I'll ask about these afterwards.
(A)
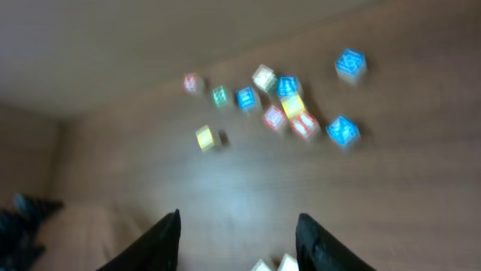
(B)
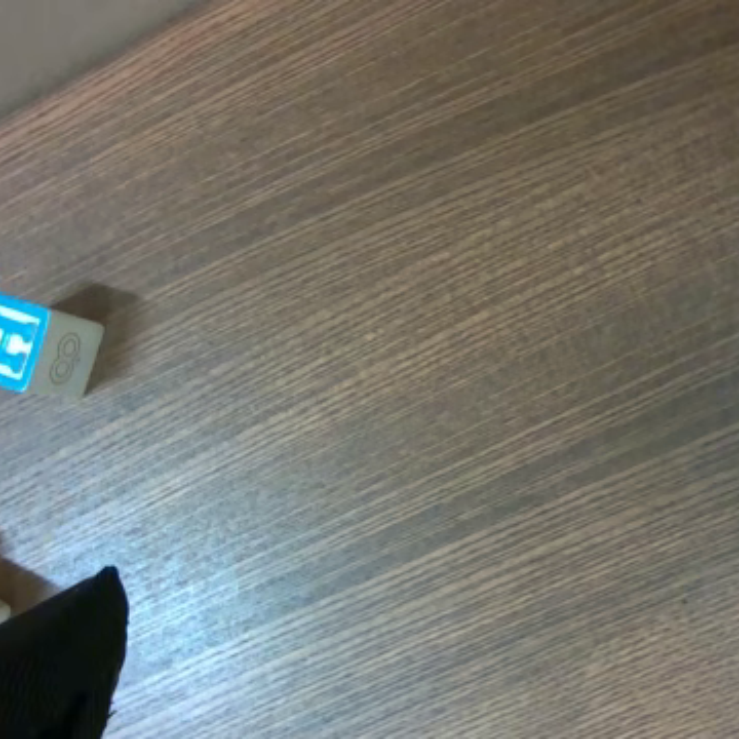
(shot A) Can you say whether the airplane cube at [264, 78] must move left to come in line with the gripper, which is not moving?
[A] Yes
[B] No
A
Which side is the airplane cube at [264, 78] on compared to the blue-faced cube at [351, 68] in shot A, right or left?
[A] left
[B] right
A
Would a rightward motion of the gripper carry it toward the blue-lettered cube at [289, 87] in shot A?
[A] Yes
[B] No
A
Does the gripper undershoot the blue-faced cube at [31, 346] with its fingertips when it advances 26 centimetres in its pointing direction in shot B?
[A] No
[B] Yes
A
